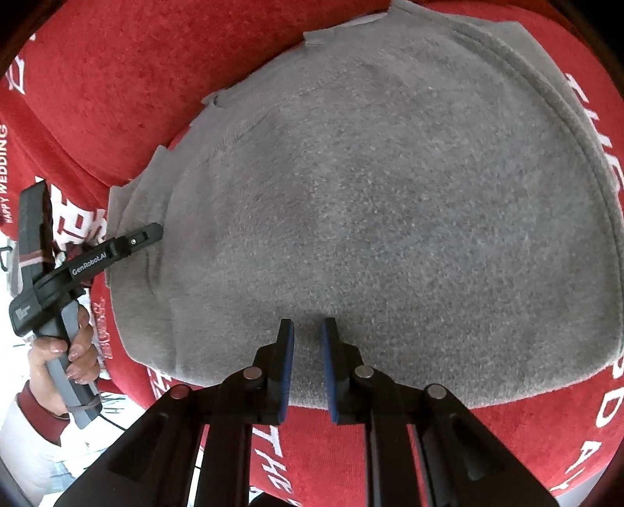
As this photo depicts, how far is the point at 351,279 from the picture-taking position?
0.128 m

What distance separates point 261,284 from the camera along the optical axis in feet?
0.506

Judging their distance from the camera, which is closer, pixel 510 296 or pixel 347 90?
pixel 510 296

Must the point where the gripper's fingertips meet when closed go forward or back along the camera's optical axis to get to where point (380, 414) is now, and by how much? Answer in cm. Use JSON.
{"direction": "back", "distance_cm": 6.7}

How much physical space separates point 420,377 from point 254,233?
135mm

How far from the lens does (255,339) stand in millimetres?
148

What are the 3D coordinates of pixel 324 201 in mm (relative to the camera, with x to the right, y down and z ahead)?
(8, -35, 140)

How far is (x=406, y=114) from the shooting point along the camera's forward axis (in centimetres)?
12.6

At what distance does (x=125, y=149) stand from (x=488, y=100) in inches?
17.58

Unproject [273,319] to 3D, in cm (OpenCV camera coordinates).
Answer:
(-2.3, 3.6, 14.5)

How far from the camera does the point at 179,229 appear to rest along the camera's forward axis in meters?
0.217

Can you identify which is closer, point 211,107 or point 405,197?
point 405,197

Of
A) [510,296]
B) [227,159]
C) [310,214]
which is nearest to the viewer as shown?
[510,296]

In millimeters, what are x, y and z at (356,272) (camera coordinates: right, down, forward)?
(24, 6, 127)

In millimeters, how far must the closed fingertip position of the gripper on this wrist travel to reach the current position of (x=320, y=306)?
13

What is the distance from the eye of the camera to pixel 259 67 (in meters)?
0.211

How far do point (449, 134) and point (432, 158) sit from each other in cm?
2.3

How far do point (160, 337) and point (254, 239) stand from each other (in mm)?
141

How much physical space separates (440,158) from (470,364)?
11.3 cm

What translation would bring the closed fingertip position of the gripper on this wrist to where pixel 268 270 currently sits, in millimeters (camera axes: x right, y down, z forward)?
(-28, -30, 23)

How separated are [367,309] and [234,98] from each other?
0.861 feet

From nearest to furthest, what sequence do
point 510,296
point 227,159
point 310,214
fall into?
point 510,296 < point 310,214 < point 227,159

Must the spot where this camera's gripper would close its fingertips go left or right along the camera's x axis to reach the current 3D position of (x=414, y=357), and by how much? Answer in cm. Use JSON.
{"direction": "right", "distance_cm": 5.1}

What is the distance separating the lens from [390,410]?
6.3 centimetres

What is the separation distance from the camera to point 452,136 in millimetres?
112

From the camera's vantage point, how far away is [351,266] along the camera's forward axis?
128 mm

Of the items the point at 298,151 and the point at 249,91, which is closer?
the point at 298,151
